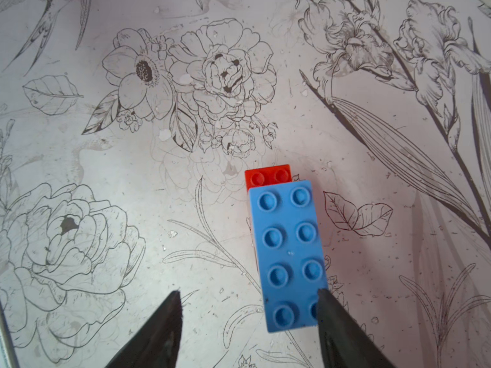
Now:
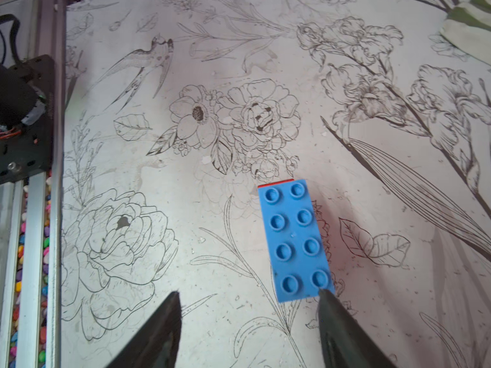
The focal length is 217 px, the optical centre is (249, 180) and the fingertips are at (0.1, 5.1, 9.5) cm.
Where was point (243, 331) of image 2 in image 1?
[231, 321]
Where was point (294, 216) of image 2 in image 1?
[294, 231]
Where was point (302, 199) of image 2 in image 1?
[306, 208]
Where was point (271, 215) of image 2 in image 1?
[266, 228]
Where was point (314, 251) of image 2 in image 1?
[316, 274]
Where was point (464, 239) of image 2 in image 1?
[441, 200]
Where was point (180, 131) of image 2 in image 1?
[123, 97]
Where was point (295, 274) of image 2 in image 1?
[291, 303]
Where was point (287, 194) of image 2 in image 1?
[287, 200]
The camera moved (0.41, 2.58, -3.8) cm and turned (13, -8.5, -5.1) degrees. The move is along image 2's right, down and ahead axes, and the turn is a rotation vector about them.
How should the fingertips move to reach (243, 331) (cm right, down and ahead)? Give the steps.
Same point in image 1: (231, 321)
Lens distortion: small
Without the rotation = (231, 321) rotated by (-13, 8.5, 5.1) degrees = (246, 402)
Disparity in y = 402 - 331 = 71 px
Pixels from centre = 402 - 180 = 222 px
Depth = (focal length * move down - pixels from centre * move ahead) / disparity = (217 * 2.58 - 222 * (-3.8)) / 71 = (559.86 - (-843.6)) / 71 = 1403.46 / 71 = 19.8 cm
Right of the camera: about -0.5 cm
Down from the camera: about 12.9 cm
Offset = (right, down, depth) - fingertips = (-0.5, 12.9, 19.8) - (0.1, 5.1, 9.5) = (-0.6, 7.8, 10.3) cm
Between the fingers? no
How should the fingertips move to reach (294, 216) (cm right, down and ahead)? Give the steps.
Same point in image 1: (294, 231)
Lens distortion: small
Without the rotation = (294, 231) rotated by (-13, 8.5, 5.1) degrees = (327, 297)
Disparity in y = 297 - 216 = 81 px
Pixels from centre = 297 - 180 = 117 px
Depth = (focal length * move down - pixels from centre * move ahead) / disparity = (217 * 2.58 - 117 * (-3.8)) / 81 = (559.86 - (-444.6)) / 81 = 1004.46 / 81 = 12.4 cm
Right of the camera: about 2.6 cm
Down from the camera: about 1.9 cm
Offset = (right, down, depth) - fingertips = (2.6, 1.9, 12.4) - (0.1, 5.1, 9.5) = (2.5, -3.2, 2.9) cm
Between the fingers? no
